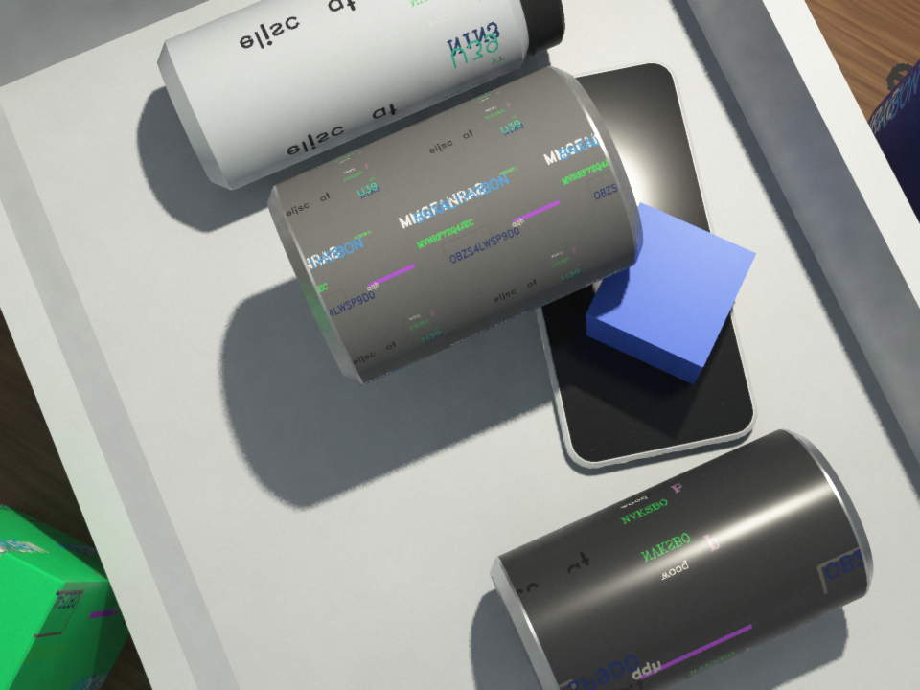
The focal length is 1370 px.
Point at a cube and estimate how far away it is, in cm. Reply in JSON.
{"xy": [670, 295], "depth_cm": 48.3}
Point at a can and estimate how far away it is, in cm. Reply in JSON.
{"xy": [687, 570], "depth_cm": 45.8}
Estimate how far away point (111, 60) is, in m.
0.56
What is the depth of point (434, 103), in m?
0.53
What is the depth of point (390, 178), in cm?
43.6
